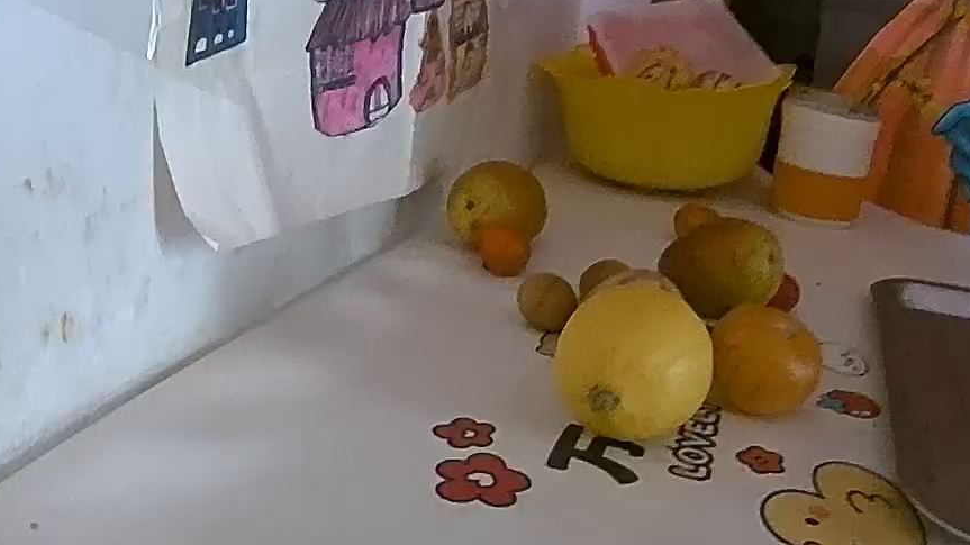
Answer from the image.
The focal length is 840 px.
Query: If you crop this photo from the bottom edge upward, is the yellow fruit at x=635, y=359 the last of the two to be cut away, compared with the orange-and-white cup at x=828, y=141?
[A] no
[B] yes
Result: A
Query: Suppose the yellow fruit at x=635, y=359 leans over sideways onto the orange-and-white cup at x=828, y=141. Which side of the yellow fruit at x=635, y=359 should be propped, right or left, camera's view?
[A] right
[B] left
Result: A
Query: Which of the orange-and-white cup at x=828, y=141 or the yellow fruit at x=635, y=359 could be slid right, as the camera sees it, without getting any closer to the other?
[A] the yellow fruit
[B] the orange-and-white cup
Result: B
Query: Moving straight at a fixed speed, which of the orange-and-white cup at x=828, y=141 or the yellow fruit at x=635, y=359 would take the camera fewer seconds to touch?
[A] the yellow fruit
[B] the orange-and-white cup
Result: A
